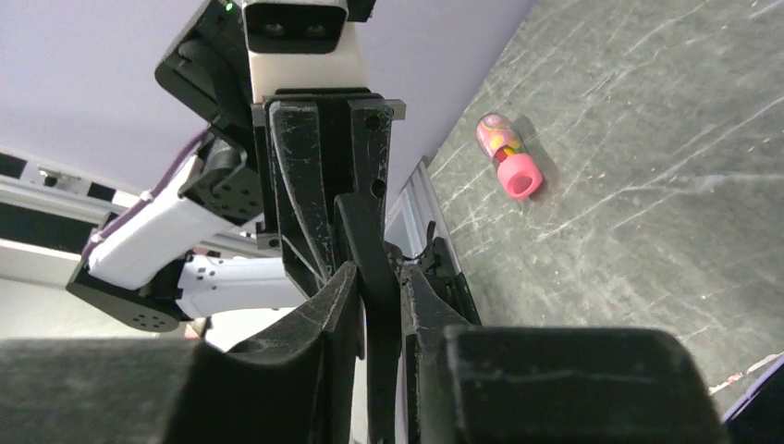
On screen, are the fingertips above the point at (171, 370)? yes
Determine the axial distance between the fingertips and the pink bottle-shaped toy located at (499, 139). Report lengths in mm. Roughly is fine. 298
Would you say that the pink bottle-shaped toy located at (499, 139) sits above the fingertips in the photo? yes
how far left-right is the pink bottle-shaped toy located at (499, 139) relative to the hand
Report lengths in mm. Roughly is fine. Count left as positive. -124
